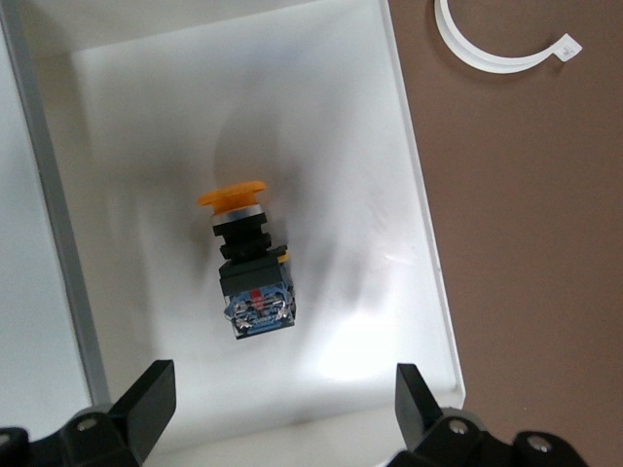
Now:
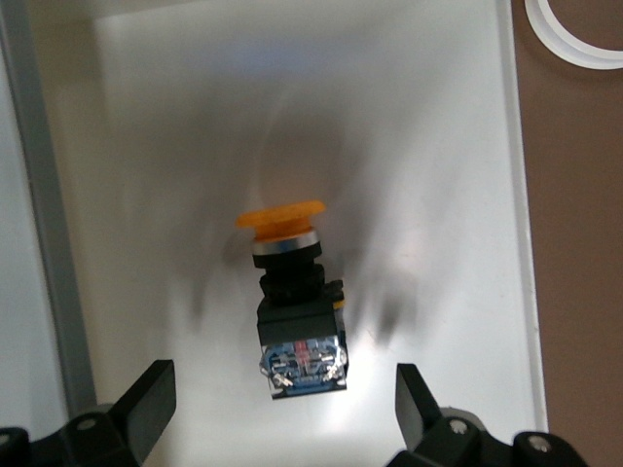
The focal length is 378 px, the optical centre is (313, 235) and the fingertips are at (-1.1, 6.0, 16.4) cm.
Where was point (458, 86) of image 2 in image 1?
[363, 87]
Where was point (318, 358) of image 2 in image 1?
[270, 302]
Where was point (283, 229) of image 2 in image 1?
[234, 203]
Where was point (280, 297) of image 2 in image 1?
[236, 256]
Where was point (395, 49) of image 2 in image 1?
[314, 62]
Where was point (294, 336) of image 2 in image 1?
[249, 286]
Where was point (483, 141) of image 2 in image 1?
[385, 129]
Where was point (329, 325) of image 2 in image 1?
[275, 275]
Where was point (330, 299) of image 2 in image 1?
[275, 255]
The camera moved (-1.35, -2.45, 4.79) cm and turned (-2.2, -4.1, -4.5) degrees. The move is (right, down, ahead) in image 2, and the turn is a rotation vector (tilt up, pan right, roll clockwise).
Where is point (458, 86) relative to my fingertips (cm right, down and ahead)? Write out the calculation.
Match in image 1: (363, 87)
Lens distortion: small
Corrected for the turn = (363, 87) rotated by (2.2, 4.1, 4.5) degrees = (404, 74)
Shift in x = 404 - 458 = -54 px
Pixels from centre = 404 - 313 = 91 px
Depth = (focal length × move right - pixels from centre × move ahead) / shift = (378 × (-1.35) - 91 × 4.79) / (-54) = (-510.3 - 435.89) / (-54) = -946.19 / (-54) = 17.5 cm
Right of the camera = (x - centre x) × depth / focal length = (458 - 313) × 17.5 / 378 = 6.7 cm
Down from the camera = (y - centre y) × depth / focal length = (86 - 235) × 17.5 / 378 = -6.9 cm
Offset = (right, down, depth) - fingertips = (6.7, -6.9, 17.5) - (-1.1, 6.0, 16.4) = (7.8, -12.9, 1.1) cm
Would the fingertips close on that exact spot? no
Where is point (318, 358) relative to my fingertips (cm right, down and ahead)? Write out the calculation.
Match in image 1: (270, 302)
Lens distortion: small
Corrected for the turn = (270, 302) rotated by (2.2, 4.1, 4.5) degrees = (293, 284)
Shift in y = 284 - 358 = -74 px
Pixels from centre = 284 - 235 = 49 px
Depth = (focal length × move down - pixels from centre × move ahead) / shift = (378 × (-2.45) - 49 × 4.79) / (-74) = (-926.1 - 234.71) / (-74) = -1160.81 / (-74) = 15.7 cm
Right of the camera = (x - centre x) × depth / focal length = (318 - 313) × 15.7 / 378 = 0.2 cm
Down from the camera = (y - centre y) × depth / focal length = (358 - 235) × 15.7 / 378 = 5.1 cm
Offset = (right, down, depth) - fingertips = (0.2, 5.1, 15.7) - (-1.1, 6.0, 16.4) = (1.3, -0.9, -0.7) cm
Would the fingertips close on that exact spot? yes
